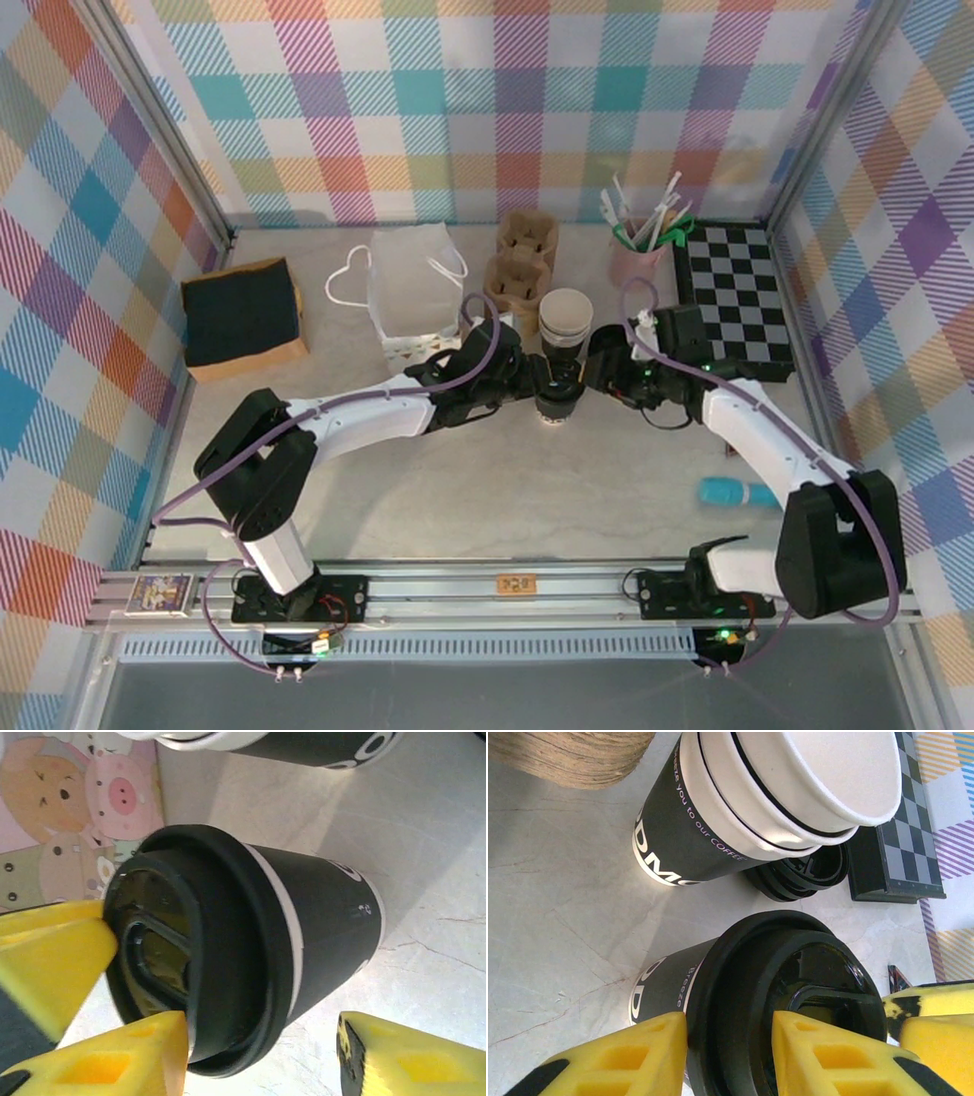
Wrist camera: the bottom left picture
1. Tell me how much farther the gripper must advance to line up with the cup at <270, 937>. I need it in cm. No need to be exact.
2 cm
